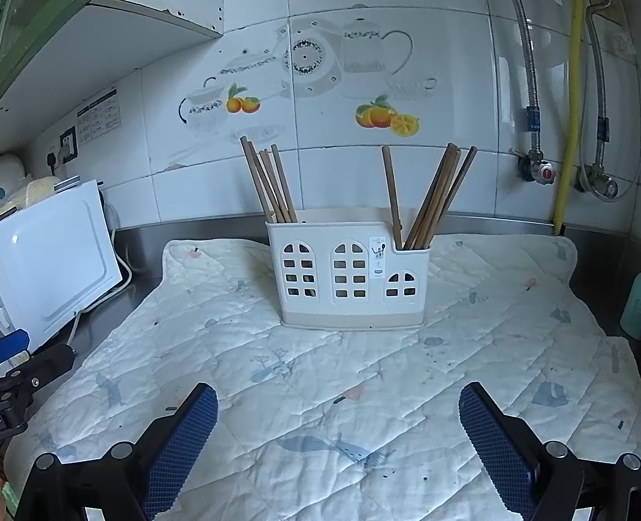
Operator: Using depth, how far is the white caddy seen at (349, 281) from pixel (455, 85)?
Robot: Around 14.2 in, point to point.
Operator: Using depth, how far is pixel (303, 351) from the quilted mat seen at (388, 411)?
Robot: Around 5.3 in, point to point.
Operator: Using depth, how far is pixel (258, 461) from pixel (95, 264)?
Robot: Around 21.9 in, point to point.
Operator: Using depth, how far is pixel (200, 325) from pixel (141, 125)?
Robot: Around 18.0 in, point to point.
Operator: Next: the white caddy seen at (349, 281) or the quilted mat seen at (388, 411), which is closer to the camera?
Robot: Pretty sure it's the quilted mat.
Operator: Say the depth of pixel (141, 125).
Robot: I'd say 21.5 in.
